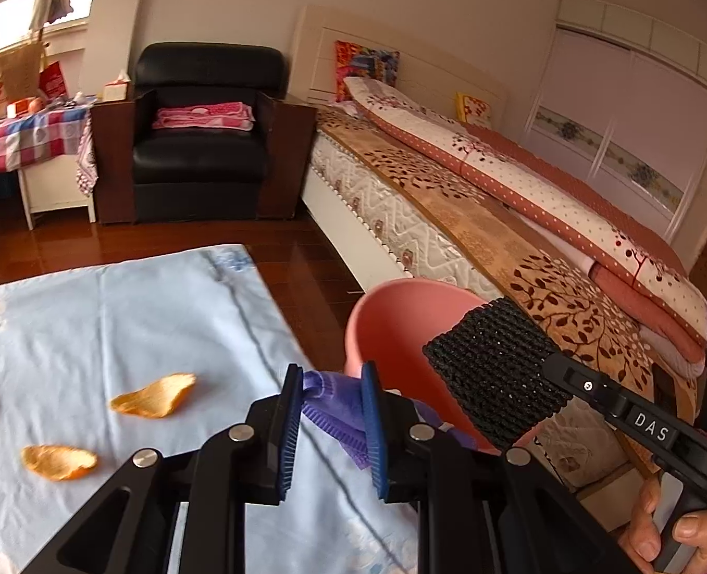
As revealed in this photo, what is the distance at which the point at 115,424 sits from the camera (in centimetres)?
17.5

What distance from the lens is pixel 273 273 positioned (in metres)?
1.140

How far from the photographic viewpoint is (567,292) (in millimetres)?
522

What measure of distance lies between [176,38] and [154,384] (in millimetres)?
1864

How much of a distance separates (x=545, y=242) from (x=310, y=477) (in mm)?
757

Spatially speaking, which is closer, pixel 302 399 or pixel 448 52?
pixel 302 399

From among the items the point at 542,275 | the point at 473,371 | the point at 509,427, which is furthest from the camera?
the point at 542,275

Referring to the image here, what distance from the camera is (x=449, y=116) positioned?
2011mm

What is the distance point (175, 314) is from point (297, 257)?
3.276 ft

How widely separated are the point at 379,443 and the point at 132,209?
4.530 ft

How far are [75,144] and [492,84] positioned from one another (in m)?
2.705

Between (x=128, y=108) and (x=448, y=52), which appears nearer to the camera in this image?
(x=128, y=108)

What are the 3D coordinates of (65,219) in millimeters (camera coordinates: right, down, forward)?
(-1306, -318, 997)

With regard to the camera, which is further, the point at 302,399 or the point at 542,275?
the point at 542,275

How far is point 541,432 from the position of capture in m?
0.488

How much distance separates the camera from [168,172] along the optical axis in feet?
3.347

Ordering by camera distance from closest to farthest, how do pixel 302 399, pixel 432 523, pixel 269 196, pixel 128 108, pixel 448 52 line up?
pixel 432 523 < pixel 302 399 < pixel 128 108 < pixel 269 196 < pixel 448 52

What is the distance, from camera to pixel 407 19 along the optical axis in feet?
4.830

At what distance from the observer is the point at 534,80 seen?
7.151ft

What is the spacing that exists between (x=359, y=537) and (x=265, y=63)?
185.6 cm

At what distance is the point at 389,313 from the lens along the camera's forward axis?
36.9cm

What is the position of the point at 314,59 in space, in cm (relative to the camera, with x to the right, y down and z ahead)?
(-19.4, -127.3, 145.2)

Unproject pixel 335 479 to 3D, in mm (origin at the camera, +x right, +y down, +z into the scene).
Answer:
(-11, 135, 197)
